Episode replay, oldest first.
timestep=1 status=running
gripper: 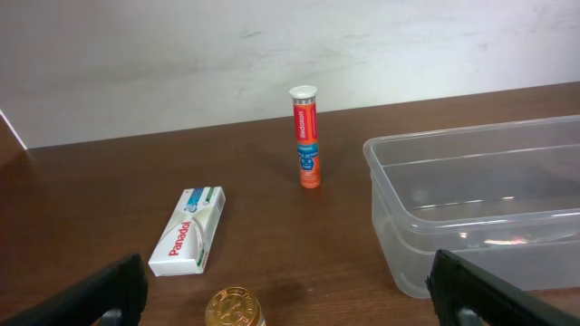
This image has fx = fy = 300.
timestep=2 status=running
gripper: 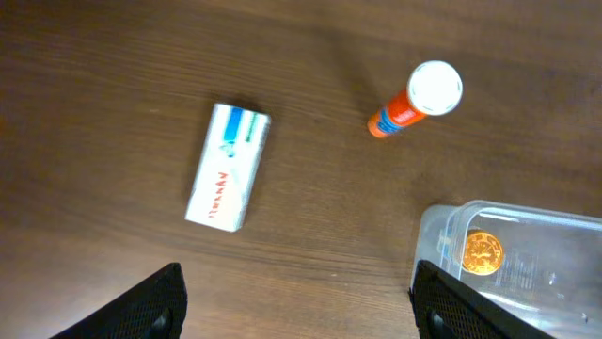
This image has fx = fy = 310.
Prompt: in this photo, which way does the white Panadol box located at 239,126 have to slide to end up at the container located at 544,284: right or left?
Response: Right.

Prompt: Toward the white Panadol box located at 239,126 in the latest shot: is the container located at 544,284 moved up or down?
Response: Up.

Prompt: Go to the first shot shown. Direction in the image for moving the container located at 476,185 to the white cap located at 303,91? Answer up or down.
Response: Up.

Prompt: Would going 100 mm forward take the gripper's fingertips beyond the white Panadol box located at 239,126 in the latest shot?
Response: No.

